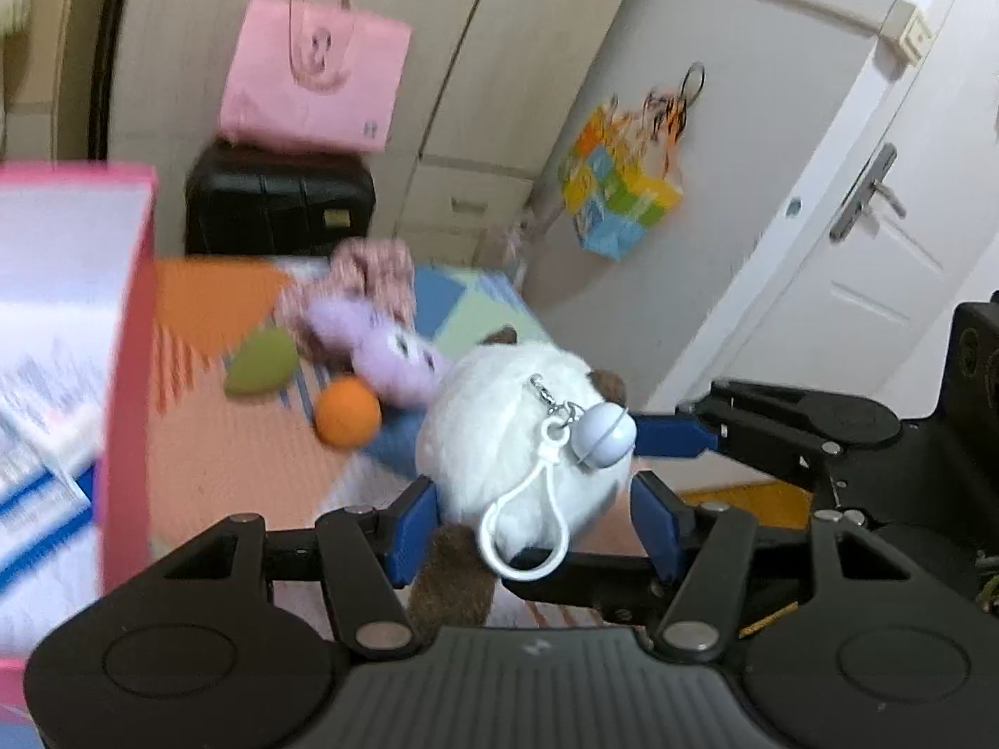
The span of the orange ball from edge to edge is 1.7 in.
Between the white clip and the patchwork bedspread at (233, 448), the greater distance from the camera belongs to the patchwork bedspread.
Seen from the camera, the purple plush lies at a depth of 11.9 in.
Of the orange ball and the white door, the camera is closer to the orange ball.
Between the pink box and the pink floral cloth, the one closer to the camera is the pink box.
